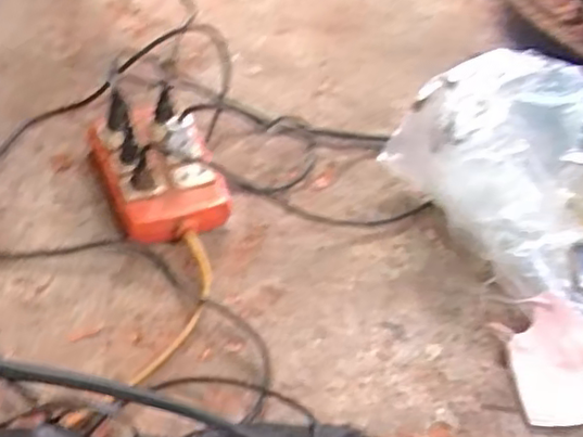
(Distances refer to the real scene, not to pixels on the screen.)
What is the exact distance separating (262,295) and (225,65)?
1.189ft

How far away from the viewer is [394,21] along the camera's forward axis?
1.043 meters

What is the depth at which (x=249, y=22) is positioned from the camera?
1.009 meters

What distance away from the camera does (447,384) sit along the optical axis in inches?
24.82

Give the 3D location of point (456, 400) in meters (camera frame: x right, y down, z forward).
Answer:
(0.145, 0.160, 0.619)

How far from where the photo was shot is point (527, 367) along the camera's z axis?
2.058 ft

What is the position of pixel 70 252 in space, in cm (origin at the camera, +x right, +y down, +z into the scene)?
(-21.0, 3.2, 67.0)

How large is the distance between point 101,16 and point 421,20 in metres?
0.464

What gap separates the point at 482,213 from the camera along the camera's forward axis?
0.698m

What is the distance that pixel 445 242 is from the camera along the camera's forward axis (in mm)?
746

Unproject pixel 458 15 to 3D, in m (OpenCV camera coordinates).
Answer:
(0.252, -0.306, 1.053)

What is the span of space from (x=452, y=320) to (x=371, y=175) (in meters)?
0.203

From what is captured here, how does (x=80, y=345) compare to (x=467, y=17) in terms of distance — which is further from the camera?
(x=467, y=17)

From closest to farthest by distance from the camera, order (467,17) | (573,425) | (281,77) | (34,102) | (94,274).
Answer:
(573,425) < (94,274) < (34,102) < (281,77) < (467,17)

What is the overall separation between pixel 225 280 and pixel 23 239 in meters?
0.205

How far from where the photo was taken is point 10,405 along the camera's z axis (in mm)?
560

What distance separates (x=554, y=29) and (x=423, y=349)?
531mm

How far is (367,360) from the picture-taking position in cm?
63.8

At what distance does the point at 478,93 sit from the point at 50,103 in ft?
1.561

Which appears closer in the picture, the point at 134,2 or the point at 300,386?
the point at 300,386

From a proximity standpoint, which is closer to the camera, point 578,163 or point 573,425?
point 573,425

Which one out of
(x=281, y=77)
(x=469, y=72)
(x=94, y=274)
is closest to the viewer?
(x=94, y=274)

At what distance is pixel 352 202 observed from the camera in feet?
2.541
